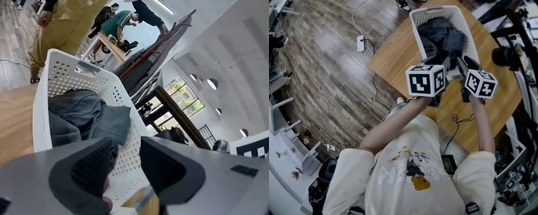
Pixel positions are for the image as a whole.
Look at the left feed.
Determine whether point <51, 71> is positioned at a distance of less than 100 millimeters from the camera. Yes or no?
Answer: no
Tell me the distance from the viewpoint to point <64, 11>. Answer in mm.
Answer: ~415 millimeters
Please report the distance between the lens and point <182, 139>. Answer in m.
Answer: ~0.557 meters
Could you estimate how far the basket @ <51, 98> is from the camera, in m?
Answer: ~0.259 meters
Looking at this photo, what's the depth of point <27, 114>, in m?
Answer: ~0.240 meters
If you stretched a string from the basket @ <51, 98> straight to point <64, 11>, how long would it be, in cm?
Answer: ~61.6 centimeters
